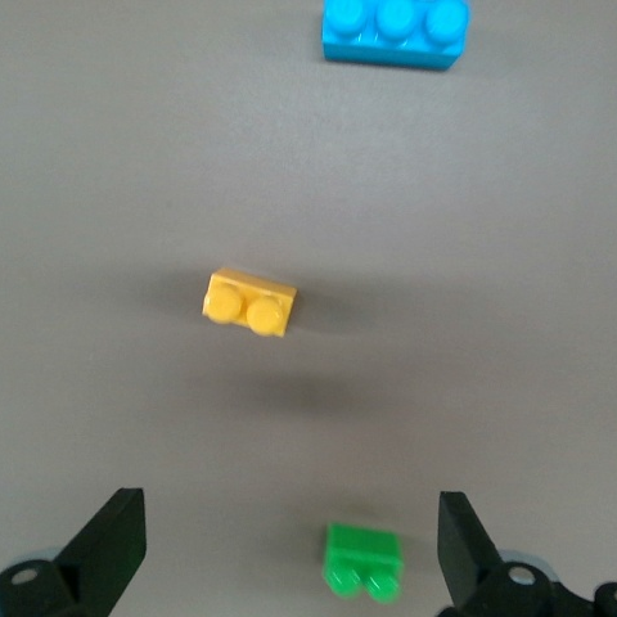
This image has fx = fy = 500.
Is the target, the block located at (402, 32), left or right of where the fingers are?
right
Please estimate how far the green two-stud brick located at (363, 558) lies ahead of the gripper tips along its pointing axis. Use centimeters.
23.8 cm
The green two-stud brick located at (363, 558) — left of the gripper or not? Yes or no?
no
How far forward along the approach axis does the block located at (402, 32) sit relative to the gripper's fingertips, in centimeters?
17.2 cm
On the wrist camera, does the arm need to shift up or down to be pointed dead at the block located at (402, 32)?
up
Give the vertical distance between the gripper's pointing direction and the green two-stud brick located at (363, 558) in the hand-mounted camera view. Use centimeters.
down: 16.4 cm
